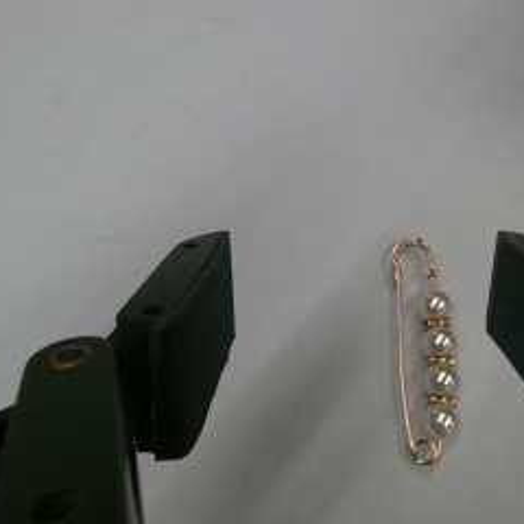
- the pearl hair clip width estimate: 1.9 centimeters
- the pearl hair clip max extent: 7.6 centimeters
